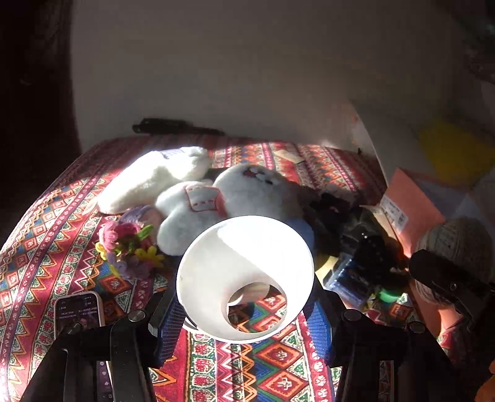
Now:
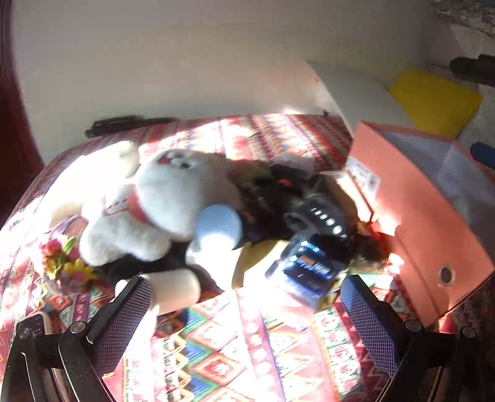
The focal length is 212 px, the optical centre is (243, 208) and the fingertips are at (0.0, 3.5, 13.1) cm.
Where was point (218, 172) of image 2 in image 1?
[292, 192]
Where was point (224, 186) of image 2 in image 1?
[295, 204]
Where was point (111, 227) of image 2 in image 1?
[198, 223]
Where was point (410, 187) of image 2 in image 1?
[430, 227]
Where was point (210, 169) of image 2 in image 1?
[288, 189]
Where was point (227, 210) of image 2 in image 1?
[305, 224]
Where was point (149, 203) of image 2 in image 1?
[239, 208]
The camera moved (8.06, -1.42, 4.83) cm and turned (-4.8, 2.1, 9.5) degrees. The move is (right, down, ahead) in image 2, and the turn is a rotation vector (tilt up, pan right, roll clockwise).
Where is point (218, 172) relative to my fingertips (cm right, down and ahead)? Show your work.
In image 1: (292, 192)
Lens distortion: small
With the camera's turn undone = (292, 192) rotated by (4.8, -2.1, -9.5) degrees = (280, 167)
Disparity in x = 280 - 218 = 62 px
Pixels from centre = 280 - 243 = 37 px
Depth = (focal length × move right - pixels from centre × move ahead) / disparity = (212 × 8.06 - 37 × 4.83) / 62 = (1708.72 - 178.71) / 62 = 1530.01 / 62 = 24.7 cm
Right of the camera ≈ -3.0 cm
Down from the camera ≈ -4.4 cm
From the fingertips = (right, down, depth) - fingertips = (-3.0, -4.4, 24.7) - (0.0, 3.5, 13.1) = (-3.0, -7.9, 11.6) cm
If I closed now, would that point be between the fingertips? no
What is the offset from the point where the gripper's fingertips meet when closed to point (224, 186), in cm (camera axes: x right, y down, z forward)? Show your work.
In image 1: (295, 204)
Lens distortion: small
With the camera's turn undone = (295, 204) rotated by (4.8, -2.1, -9.5) degrees = (284, 178)
Disparity in x = 284 - 224 = 60 px
Pixels from centre = 284 - 243 = 41 px
Depth = (focal length × move right - pixels from centre × move ahead) / disparity = (212 × 8.06 - 41 × 4.83) / 60 = (1708.72 - 198.03) / 60 = 1510.69 / 60 = 25.2 cm
Right of the camera ≈ -2.4 cm
Down from the camera ≈ -2.7 cm
From the fingertips = (right, down, depth) - fingertips = (-2.4, -2.7, 25.2) - (0.0, 3.5, 13.1) = (-2.4, -6.2, 12.1) cm
If I closed now, would that point be between the fingertips? no
